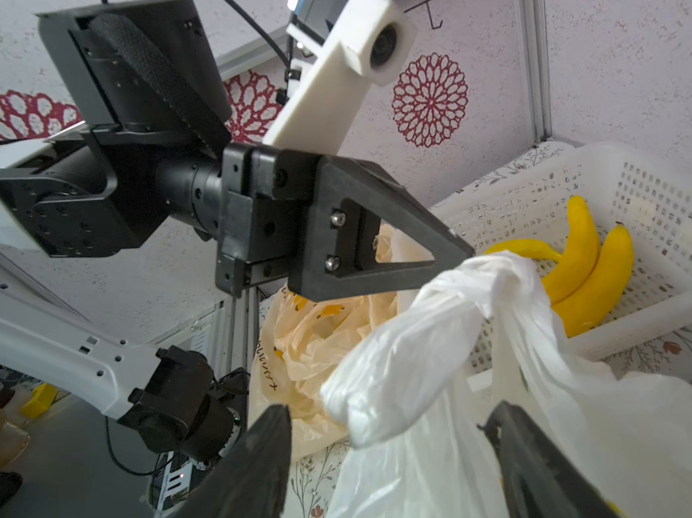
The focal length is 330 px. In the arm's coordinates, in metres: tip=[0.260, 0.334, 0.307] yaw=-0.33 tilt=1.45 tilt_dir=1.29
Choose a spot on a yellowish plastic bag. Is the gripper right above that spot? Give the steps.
Yellowish plastic bag: at (310, 334)
Where the gripper would land: (396, 426)
Error right in the image ≈ -0.176 m
Error up in the image ≈ 0.225 m
Image right, in the arm's axes = (cos(yaw), sin(yaw)) = (cos(-0.33), sin(-0.33)) = (0.946, -0.324)
Image up, in the arm's axes = (-sin(yaw), cos(yaw)) = (0.324, 0.946)
Move = error right × image right + error up × image up = -0.176 × (0.946, -0.324) + 0.225 × (0.324, 0.946) = (-0.094, 0.270) m
New position = tip + move = (0.260, 0.334) + (-0.094, 0.270) = (0.166, 0.604) m
Distance to move = √((-0.094)² + 0.270²) = 0.286 m
Lined up (within 0.02 m)? 0.286 ≥ 0.02, so no
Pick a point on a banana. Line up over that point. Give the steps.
Banana: at (575, 265)
Where the gripper would land: (396, 426)
Error right in the image ≈ 0.146 m
Error up in the image ≈ 0.257 m
Image right, in the arm's axes = (cos(yaw), sin(yaw)) = (cos(-0.33), sin(-0.33)) = (0.946, -0.324)
Image up, in the arm's axes = (-sin(yaw), cos(yaw)) = (0.324, 0.946)
Move = error right × image right + error up × image up = 0.146 × (0.946, -0.324) + 0.257 × (0.324, 0.946) = (0.221, 0.196) m
New position = tip + move = (0.260, 0.334) + (0.221, 0.196) = (0.481, 0.530) m
Distance to move = √(0.221² + 0.196²) = 0.295 m
Lined up already (within 0.02 m)? 0.295 ≥ 0.02, so no
